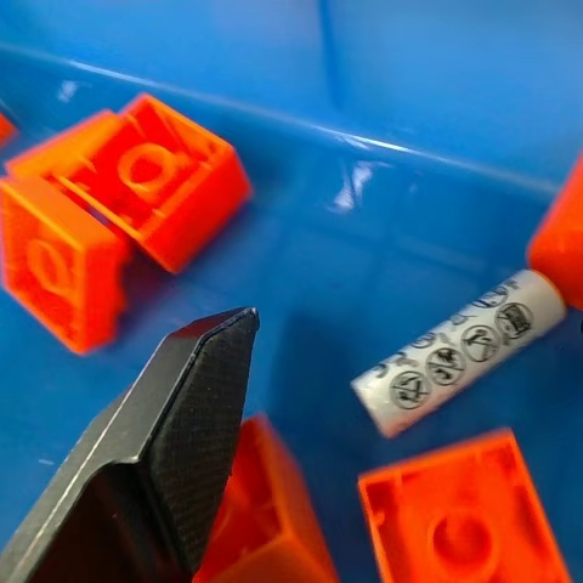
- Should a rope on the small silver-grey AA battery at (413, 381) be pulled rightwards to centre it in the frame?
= no
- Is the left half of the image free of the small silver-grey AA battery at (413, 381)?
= yes
